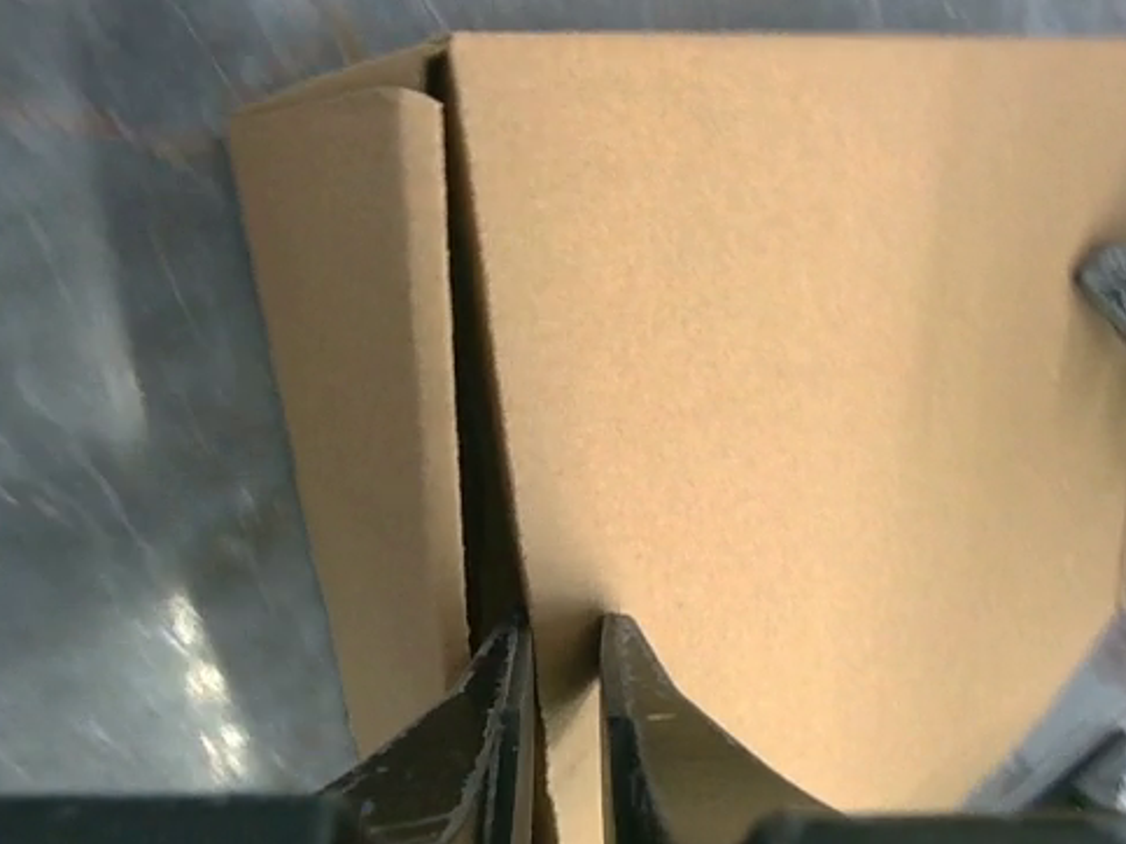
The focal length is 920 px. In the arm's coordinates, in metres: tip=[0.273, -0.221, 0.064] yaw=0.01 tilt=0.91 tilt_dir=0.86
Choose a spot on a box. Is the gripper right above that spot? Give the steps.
Box: pixel (709, 320)
Going straight down, the gripper lands at: (569, 630)
Offset right in the image ≈ 0.025 m
Offset up in the image ≈ 0.049 m
Image right, in the arm's axes = (cos(yaw), sin(yaw)) = (cos(0.01), sin(0.01)) = (1.000, 0.010)
Image up, in the arm's axes = (-sin(yaw), cos(yaw)) = (-0.010, 1.000)
Move = offset right × image right + offset up × image up = 0.025 × (1.000, 0.010) + 0.049 × (-0.010, 1.000) = (0.025, 0.049) m
New position = tip + move = (0.273, -0.221) + (0.025, 0.049) = (0.298, -0.172) m
Length of the move = √(0.025² + 0.049²) = 0.055 m
Lined up (within 0.02 m)? 0.055 ≥ 0.02, so no
